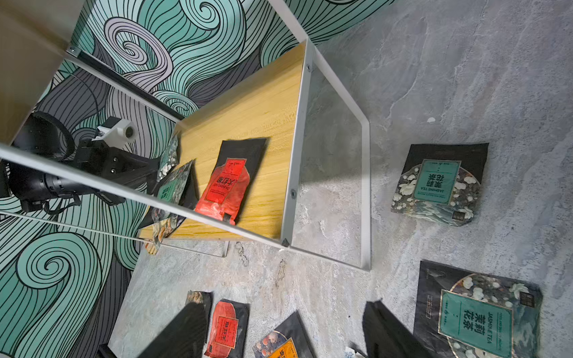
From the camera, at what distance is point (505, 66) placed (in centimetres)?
26.4

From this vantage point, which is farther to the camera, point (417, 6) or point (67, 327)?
point (67, 327)

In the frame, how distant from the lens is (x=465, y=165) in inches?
9.73

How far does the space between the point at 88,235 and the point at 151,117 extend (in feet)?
1.345

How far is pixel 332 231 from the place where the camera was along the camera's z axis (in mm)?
320

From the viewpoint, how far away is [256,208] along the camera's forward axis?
192mm

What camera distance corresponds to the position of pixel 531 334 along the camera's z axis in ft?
0.601

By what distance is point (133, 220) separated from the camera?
72.5cm

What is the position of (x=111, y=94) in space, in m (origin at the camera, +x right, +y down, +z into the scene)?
(-0.570, -0.258, 0.728)

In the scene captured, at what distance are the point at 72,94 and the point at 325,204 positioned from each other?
0.801m

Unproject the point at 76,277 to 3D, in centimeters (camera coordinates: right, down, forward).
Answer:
(-58.0, 25.4, 60.3)

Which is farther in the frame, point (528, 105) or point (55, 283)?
point (55, 283)

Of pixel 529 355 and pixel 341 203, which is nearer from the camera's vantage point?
pixel 529 355

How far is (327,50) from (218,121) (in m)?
0.296

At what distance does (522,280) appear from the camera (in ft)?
0.648

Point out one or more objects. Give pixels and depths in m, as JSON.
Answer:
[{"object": "teal-labelled sachet", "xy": [439, 183], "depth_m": 0.256}]

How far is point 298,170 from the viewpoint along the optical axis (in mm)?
191

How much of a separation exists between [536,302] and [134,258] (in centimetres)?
88.4
